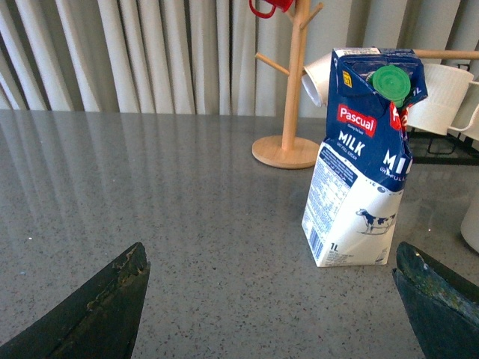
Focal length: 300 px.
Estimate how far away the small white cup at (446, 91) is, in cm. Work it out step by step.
Physical size ≈ 9.9 cm
Endpoints: (436, 133), (453, 67)
Apparent size = √((453 − 436)² + (133 − 67)²) = 68 px
Distance from the camera = focal length × physical size / apparent size = 300 × 9.9 / 68 = 43.7 cm
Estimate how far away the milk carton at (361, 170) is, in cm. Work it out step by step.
Physical size ≈ 19.9 cm
Endpoints: (345, 265), (383, 49)
Apparent size = √((383 − 345)² + (265 − 49)²) = 219 px
Distance from the camera = focal length × physical size / apparent size = 300 × 19.9 / 219 = 27.3 cm
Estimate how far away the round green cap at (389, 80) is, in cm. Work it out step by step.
Physical size ≈ 3.0 cm
Endpoints: (376, 70), (407, 94)
Apparent size = √((407 − 376)² + (94 − 70)²) = 39 px
Distance from the camera = focal length × physical size / apparent size = 300 × 3.0 / 39 = 23.1 cm
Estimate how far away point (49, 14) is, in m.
0.65
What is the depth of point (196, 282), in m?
0.28
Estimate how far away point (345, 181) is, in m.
0.27
